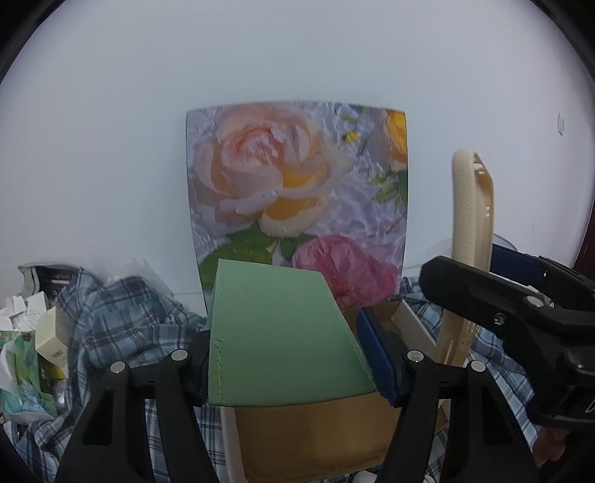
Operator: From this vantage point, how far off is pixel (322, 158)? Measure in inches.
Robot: The depth is 10.4 in.
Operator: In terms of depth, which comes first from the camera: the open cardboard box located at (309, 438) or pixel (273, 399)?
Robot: Pixel (273, 399) is nearer the lens.
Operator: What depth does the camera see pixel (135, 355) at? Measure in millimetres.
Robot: Pixel (135, 355) sits about 219 mm away.
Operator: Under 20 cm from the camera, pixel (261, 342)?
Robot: yes
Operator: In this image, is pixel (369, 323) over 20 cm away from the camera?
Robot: no
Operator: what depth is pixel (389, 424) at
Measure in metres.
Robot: Close to 0.174 m.
